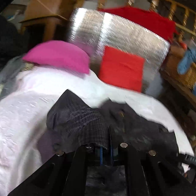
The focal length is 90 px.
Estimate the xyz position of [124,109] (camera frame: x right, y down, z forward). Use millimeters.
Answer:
(118, 53, 400)

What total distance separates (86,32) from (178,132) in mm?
1071

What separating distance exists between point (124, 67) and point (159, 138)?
608 mm

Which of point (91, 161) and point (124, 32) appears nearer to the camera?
point (91, 161)

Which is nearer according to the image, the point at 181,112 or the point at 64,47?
the point at 64,47

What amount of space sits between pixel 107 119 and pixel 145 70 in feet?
2.60

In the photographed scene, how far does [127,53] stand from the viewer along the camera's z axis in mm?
752

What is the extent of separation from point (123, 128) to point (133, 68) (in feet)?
2.00

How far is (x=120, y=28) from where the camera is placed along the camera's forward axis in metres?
0.65

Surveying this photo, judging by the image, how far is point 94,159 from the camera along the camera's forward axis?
0.217 feet

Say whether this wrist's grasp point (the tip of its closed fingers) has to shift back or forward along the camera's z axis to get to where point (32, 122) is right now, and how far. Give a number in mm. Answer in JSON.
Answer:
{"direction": "forward", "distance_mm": 116}

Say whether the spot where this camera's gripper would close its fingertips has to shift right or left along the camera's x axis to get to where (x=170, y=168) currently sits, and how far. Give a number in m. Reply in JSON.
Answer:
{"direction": "right", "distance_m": 0.044}

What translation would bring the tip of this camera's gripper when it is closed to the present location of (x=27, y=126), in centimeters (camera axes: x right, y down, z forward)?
(-24.1, 4.3, 9.9)

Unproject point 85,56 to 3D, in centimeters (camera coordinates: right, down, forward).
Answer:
(-8.1, -26.1, 53.9)

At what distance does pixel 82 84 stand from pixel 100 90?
10.8 centimetres

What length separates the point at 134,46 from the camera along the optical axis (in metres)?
0.73

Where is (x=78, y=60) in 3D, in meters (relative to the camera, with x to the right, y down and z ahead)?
(-0.099, -0.189, 0.437)

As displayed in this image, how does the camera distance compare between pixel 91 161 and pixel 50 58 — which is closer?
pixel 91 161

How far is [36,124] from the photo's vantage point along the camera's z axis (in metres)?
0.24

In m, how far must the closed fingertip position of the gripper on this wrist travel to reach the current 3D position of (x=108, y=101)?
0.30

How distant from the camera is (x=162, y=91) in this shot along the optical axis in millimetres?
978

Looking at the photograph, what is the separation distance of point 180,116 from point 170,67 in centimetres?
50.0

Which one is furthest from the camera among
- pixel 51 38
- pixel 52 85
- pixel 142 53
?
pixel 142 53

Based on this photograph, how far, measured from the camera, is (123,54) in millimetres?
744

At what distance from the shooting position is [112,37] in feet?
2.33

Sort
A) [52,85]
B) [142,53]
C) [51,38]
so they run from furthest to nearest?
[142,53] > [51,38] > [52,85]

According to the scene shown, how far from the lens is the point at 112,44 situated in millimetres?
752
